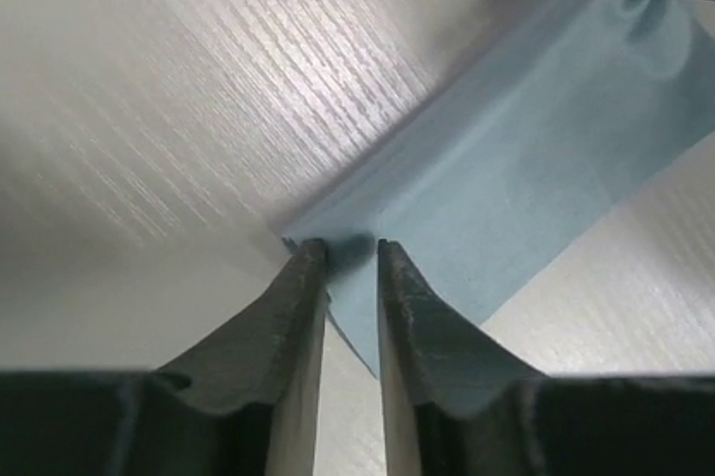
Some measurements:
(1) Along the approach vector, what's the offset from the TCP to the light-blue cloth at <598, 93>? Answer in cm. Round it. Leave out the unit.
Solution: 6
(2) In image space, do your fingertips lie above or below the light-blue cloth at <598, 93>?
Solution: below
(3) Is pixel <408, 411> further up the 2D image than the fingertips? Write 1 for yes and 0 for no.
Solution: 0
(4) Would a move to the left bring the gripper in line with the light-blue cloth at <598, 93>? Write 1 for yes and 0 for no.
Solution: 0
